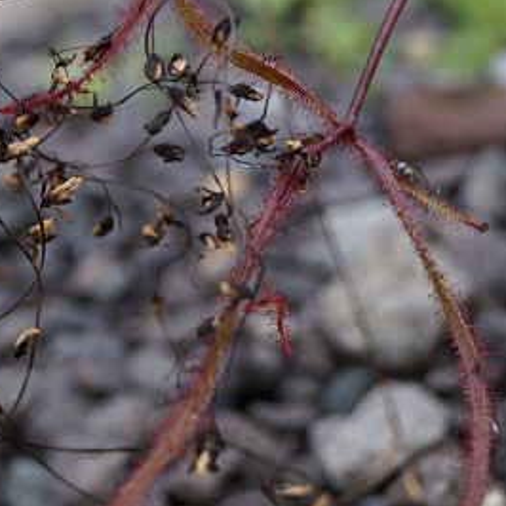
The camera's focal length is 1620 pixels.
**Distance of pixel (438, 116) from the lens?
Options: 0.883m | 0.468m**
0.468m

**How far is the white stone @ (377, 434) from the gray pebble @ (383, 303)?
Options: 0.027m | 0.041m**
0.041m

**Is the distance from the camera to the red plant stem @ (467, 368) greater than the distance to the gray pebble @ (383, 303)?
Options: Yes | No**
No

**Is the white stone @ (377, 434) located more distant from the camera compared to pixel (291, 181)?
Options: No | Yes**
Yes

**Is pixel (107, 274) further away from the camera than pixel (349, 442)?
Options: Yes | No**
Yes

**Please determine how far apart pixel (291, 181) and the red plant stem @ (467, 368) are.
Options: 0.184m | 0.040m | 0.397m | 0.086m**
0.040m

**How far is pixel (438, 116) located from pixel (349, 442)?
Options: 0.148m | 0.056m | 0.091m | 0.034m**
0.148m

